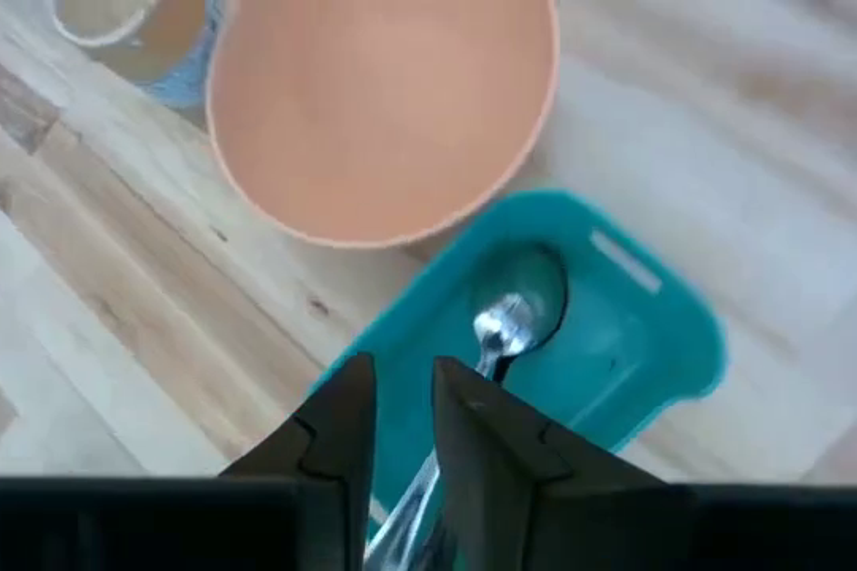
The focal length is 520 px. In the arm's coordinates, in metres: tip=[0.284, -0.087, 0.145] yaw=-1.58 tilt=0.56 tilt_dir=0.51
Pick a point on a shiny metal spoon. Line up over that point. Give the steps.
Shiny metal spoon: at (503, 324)
Spot straight below the gripper: (472, 360)
Gap right in the picture: about 0.016 m
Gap up in the picture: about 0.017 m
Picture right, in the arm's axes = (cos(yaw), sin(yaw)) = (cos(-1.58), sin(-1.58)) = (-0.009, -1.000)
Picture up, in the arm's axes = (-sin(yaw), cos(yaw)) = (1.000, -0.009)
Move = gap right * picture right + gap up * picture up = 0.016 * (-0.009, -1.000) + 0.017 * (1.000, -0.009) = (0.017, -0.016) m
Goal = tip + move = (0.284, -0.087) + (0.017, -0.016) = (0.301, -0.103) m
Distance to move = sqrt(0.017^2 + (-0.016)^2) = 0.023 m
Lined up to begin with (within 0.02 m)? 0.023 >= 0.02, so no
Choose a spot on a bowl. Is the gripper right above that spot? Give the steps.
Bowl: at (380, 102)
Spot straight below the gripper: (472, 360)
Gap right in the picture: about -0.044 m
Gap up in the picture: about 0.137 m
Picture right, in the arm's axes = (cos(yaw), sin(yaw)) = (cos(-1.58), sin(-1.58)) = (-0.009, -1.000)
Picture up, in the arm's axes = (-sin(yaw), cos(yaw)) = (1.000, -0.009)
Move = gap right * picture right + gap up * picture up = -0.044 * (-0.009, -1.000) + 0.137 * (1.000, -0.009) = (0.137, 0.043) m
Goal = tip + move = (0.284, -0.087) + (0.137, 0.043) = (0.421, -0.044) m
Distance to move = sqrt(0.137^2 + 0.043^2) = 0.144 m
Lined up (within 0.02 m)? 0.144 >= 0.02, so no
